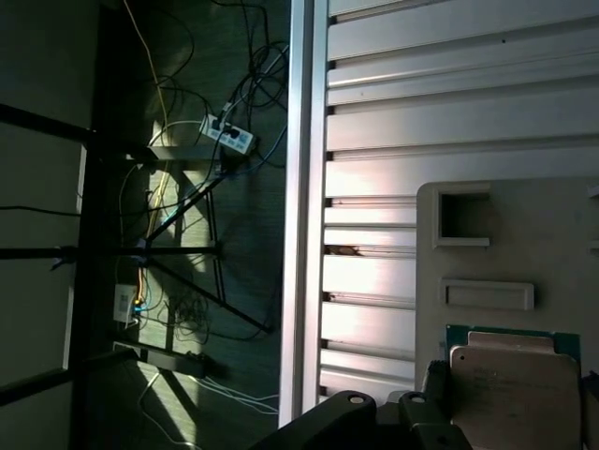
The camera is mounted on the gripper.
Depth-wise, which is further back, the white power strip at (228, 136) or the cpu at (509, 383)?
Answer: white power strip
